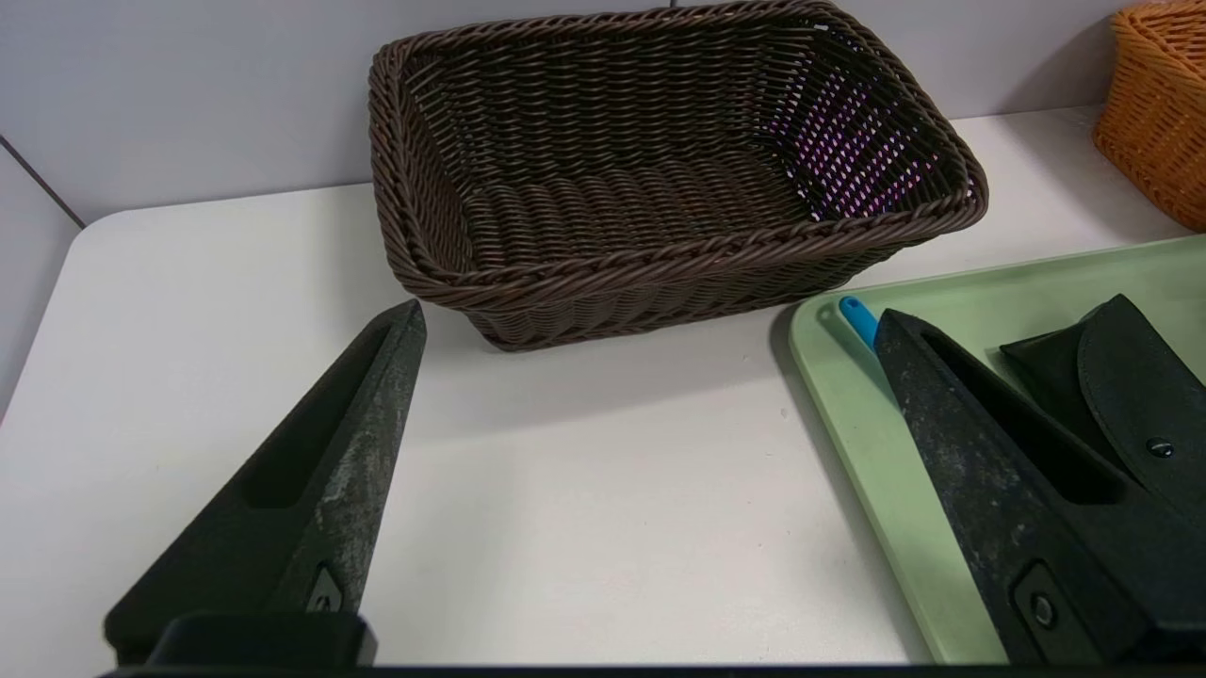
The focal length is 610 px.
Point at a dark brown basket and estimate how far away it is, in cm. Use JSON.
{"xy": [651, 168], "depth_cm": 43.2}
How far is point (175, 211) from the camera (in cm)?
41.3
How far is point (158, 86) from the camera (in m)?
0.35
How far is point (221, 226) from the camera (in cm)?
40.7
